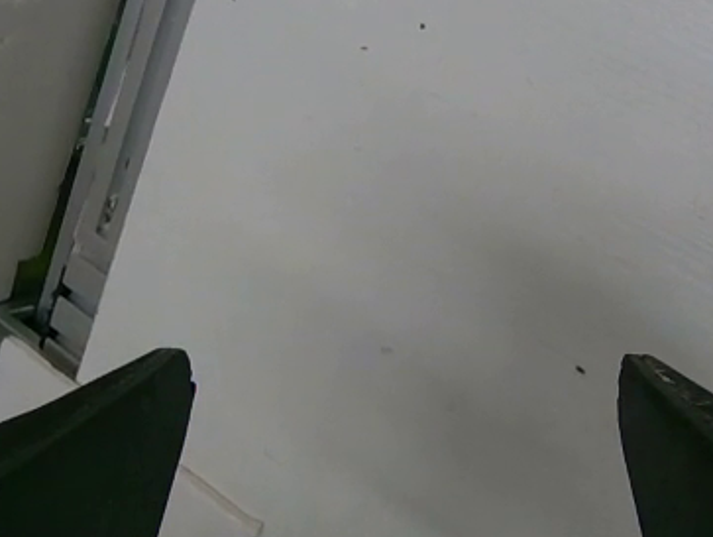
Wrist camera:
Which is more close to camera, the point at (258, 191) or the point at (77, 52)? The point at (258, 191).
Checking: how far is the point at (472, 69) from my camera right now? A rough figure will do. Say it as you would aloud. Twelve inches.
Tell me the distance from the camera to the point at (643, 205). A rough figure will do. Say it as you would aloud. Eleven inches.
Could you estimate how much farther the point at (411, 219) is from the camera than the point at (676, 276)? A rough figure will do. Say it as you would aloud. Two inches.
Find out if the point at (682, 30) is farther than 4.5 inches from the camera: Yep.
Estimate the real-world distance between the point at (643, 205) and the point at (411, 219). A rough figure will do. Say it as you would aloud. Four inches.
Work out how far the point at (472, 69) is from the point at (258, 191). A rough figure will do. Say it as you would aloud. Five inches.
